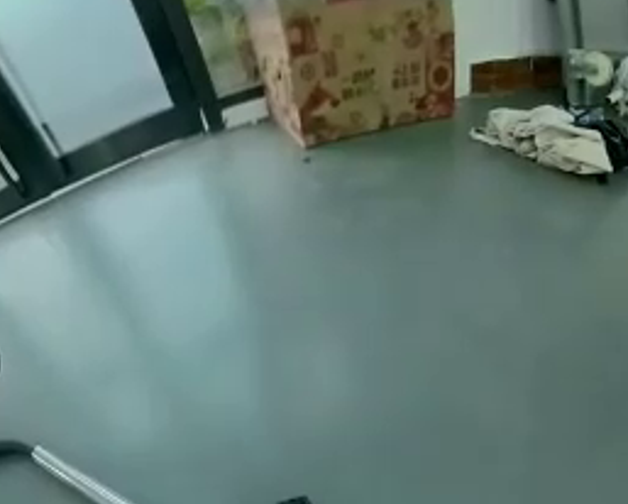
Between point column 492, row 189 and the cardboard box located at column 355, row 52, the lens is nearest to point column 492, row 189.
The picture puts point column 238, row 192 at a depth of 1.20 m.
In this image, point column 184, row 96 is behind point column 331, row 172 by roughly 0.35 m.
